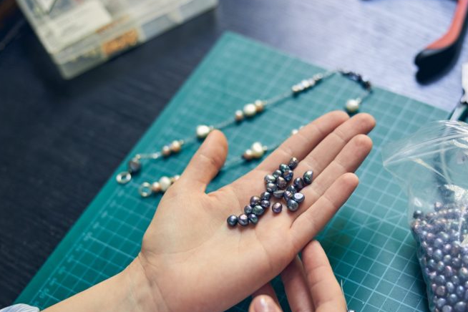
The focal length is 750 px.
The distance from the camera to the beaded necklace strand is 54.1 centimeters.
The straight-line distance between the beaded necklace strand at (235, 122) and the spot at (42, 121) is 14.5 centimeters.
A straight line from the spot at (240, 15) to the spot at (367, 35) would be 10.3 centimeters long.
The spot at (42, 121) sits 55.4 centimeters from the camera.
From the lens, the spot at (240, 15) is about 58.9 centimeters away.
